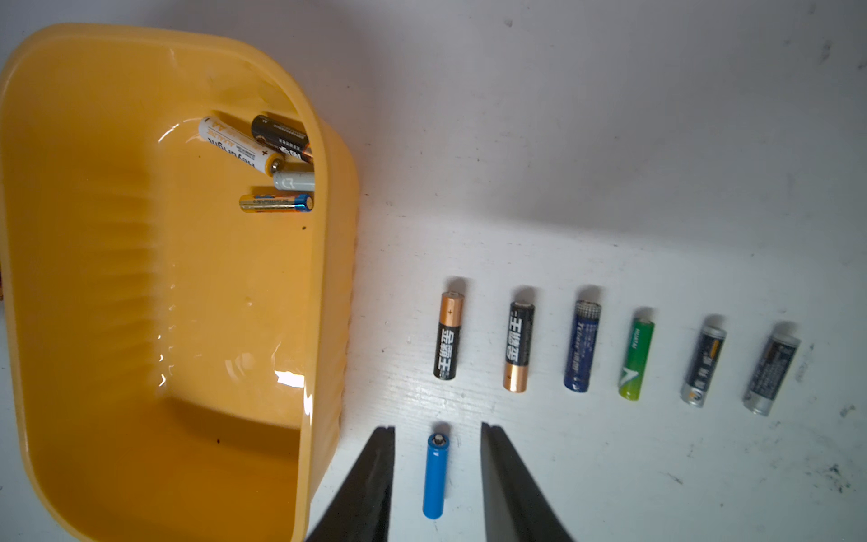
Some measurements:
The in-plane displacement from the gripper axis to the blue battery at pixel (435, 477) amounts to 0.1 centimetres right and 10.6 centimetres down.
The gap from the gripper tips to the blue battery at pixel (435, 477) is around 11.9 centimetres.
